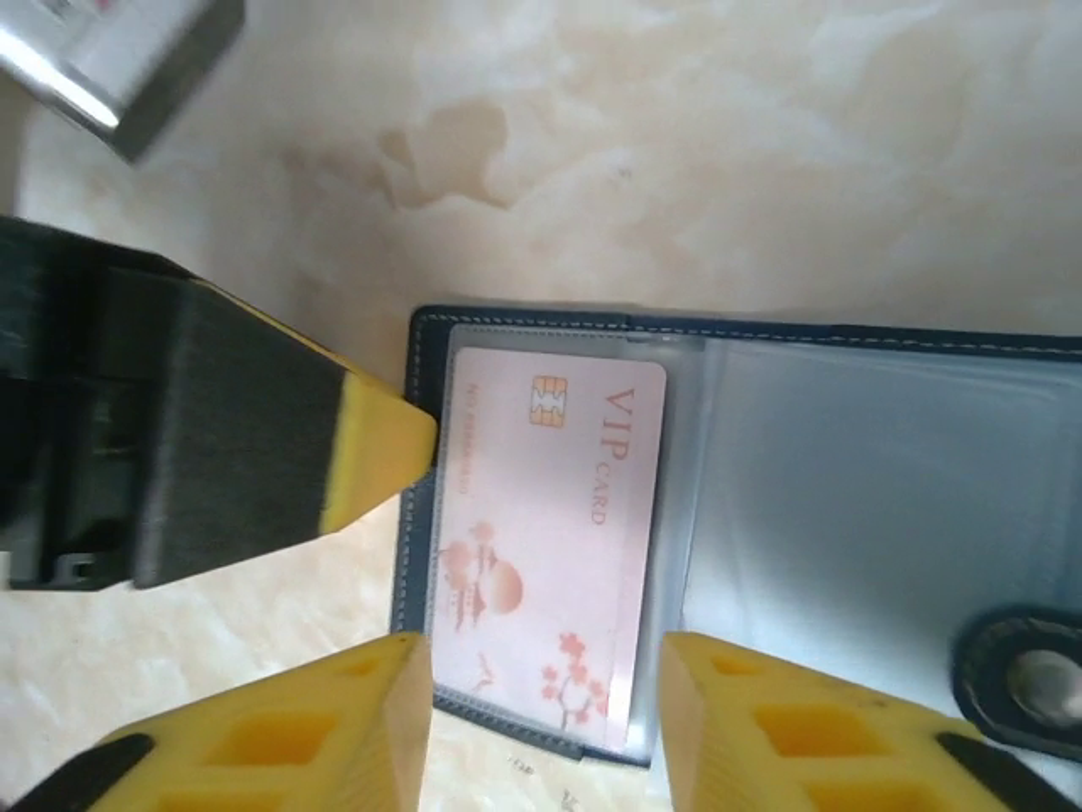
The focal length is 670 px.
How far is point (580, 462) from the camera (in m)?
0.160
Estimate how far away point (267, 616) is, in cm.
21.0
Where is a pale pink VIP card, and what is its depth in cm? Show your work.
Position in the image: (553, 435)
Edge pixels: (526, 716), (559, 356)
Size in pixels = √((559 − 526)² + (716 − 356)²) = 362 px
True size ≈ 9.3 cm
Distance from the camera = focal length × true size / size in pixels = 670 × 9.3 / 362 = 17.2 cm
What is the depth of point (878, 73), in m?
0.128
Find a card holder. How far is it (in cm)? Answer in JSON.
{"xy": [866, 489], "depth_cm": 13.3}
